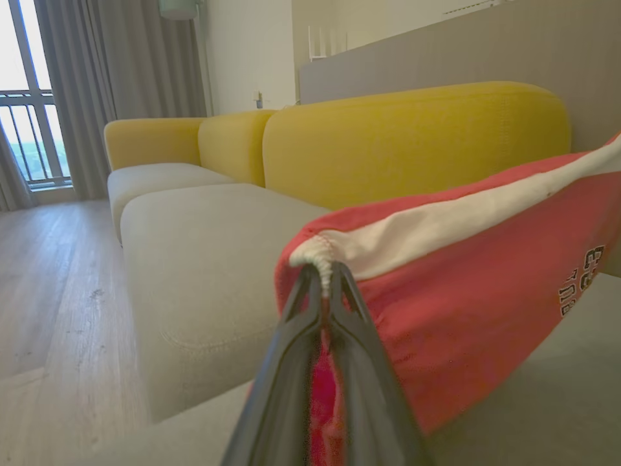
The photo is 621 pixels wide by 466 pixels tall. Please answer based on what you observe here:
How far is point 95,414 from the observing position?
28.08 inches

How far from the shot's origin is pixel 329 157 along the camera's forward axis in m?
1.03

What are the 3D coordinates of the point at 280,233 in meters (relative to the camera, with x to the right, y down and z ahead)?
(-0.067, 0.001, 0.718)

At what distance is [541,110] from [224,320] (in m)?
0.70

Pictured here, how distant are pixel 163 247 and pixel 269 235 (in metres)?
0.23

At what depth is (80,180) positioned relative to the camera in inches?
116.63

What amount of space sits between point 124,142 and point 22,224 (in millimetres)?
938

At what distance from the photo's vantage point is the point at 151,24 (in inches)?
116.76

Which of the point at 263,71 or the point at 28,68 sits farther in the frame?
the point at 28,68

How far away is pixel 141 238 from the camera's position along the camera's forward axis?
31.18 inches

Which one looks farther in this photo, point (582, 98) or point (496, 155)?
point (582, 98)

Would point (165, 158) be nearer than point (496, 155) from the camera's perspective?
No

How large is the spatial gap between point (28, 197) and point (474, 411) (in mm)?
3644

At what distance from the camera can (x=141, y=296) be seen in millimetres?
553

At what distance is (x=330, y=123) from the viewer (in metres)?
1.02

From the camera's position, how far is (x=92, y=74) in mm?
2824

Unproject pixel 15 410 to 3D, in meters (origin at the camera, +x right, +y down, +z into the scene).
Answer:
(-0.702, 0.421, 0.720)
